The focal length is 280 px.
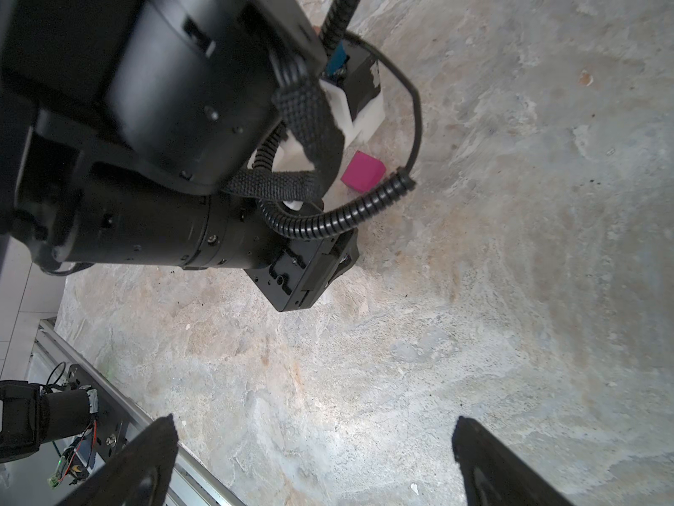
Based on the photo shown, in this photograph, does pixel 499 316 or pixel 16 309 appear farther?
pixel 16 309

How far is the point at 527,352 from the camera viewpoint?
0.657 ft

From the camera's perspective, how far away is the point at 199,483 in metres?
0.294

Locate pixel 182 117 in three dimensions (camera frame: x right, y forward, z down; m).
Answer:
(-0.050, 0.090, -0.040)

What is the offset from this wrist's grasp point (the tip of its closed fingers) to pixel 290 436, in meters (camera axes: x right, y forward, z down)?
(-0.036, 0.170, 0.108)

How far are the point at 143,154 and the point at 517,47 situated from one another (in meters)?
0.281

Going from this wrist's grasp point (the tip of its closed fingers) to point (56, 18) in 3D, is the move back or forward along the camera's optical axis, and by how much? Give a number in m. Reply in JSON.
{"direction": "back", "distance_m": 0.020}

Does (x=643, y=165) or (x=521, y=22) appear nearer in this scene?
(x=643, y=165)

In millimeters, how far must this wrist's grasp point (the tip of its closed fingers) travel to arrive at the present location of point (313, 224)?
81

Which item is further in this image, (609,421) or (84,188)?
(609,421)

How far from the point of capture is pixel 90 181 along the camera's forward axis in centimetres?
9.6

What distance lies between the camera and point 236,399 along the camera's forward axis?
296 millimetres

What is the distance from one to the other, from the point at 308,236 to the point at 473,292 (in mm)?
149

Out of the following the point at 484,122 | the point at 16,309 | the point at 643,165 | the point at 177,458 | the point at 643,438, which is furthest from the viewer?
the point at 16,309

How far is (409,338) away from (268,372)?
0.487 feet

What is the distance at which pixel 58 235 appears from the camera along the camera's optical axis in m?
0.100

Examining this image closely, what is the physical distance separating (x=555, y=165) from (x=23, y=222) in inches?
11.76

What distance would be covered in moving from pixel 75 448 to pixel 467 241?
0.606m

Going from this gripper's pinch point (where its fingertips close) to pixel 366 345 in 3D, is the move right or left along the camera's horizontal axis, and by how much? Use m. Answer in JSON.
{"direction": "right", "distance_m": 0.034}

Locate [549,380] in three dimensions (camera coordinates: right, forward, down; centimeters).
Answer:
(13.8, 19.2, 7.8)

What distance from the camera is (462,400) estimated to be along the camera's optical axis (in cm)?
20.9

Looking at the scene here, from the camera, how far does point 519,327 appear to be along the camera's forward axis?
0.674 ft

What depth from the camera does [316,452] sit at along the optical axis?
245 mm

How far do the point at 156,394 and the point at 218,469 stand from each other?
140mm

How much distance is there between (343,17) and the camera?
13.8 cm

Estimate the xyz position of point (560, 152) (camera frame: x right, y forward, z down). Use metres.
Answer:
(0.155, 0.219, -0.064)

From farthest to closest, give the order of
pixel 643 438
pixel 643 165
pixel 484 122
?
pixel 484 122 → pixel 643 165 → pixel 643 438
